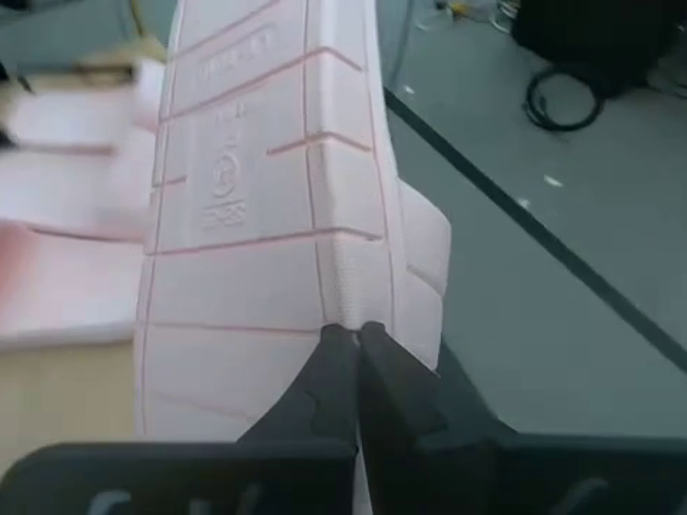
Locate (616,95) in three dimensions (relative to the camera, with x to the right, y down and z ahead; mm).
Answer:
(1217, -727, 2161)

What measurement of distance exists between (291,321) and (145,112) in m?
0.345

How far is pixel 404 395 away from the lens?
0.234ft

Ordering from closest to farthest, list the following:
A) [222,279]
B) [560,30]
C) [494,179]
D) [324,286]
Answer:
[324,286] → [222,279] → [494,179] → [560,30]

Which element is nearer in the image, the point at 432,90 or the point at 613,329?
the point at 613,329

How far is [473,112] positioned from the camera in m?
2.106

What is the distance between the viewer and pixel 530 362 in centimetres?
146.9

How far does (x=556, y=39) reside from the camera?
2.178 meters

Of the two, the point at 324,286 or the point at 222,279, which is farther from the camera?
the point at 222,279

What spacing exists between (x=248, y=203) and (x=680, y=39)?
3.019 meters

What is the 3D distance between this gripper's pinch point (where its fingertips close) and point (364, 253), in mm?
23

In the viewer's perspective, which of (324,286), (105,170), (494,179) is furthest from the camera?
(494,179)

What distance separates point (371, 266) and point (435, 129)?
2.022 m

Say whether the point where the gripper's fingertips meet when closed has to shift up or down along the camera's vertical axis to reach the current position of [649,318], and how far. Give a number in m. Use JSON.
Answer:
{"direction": "down", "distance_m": 0.182}

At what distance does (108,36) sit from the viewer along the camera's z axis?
2179 mm

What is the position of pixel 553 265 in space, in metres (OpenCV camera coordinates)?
(0.732, 0.028, 1.681)

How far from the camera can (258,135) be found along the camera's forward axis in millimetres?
147

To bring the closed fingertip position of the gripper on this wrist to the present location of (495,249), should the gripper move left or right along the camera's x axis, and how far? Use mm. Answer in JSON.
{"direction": "right", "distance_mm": 538}

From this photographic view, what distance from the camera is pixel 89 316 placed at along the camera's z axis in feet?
1.058

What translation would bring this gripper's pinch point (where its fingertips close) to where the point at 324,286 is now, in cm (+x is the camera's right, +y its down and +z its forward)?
(-0.8, -1.2, 1.0)

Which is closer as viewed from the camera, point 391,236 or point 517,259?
point 391,236

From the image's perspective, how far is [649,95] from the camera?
2252 millimetres

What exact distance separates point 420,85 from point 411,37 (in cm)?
38.2

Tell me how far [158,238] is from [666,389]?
1.719m

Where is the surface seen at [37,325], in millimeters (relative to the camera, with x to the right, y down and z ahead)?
(-219, 49, 315)

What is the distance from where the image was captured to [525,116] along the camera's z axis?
2109 millimetres

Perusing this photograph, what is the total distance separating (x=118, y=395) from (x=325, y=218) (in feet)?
0.934
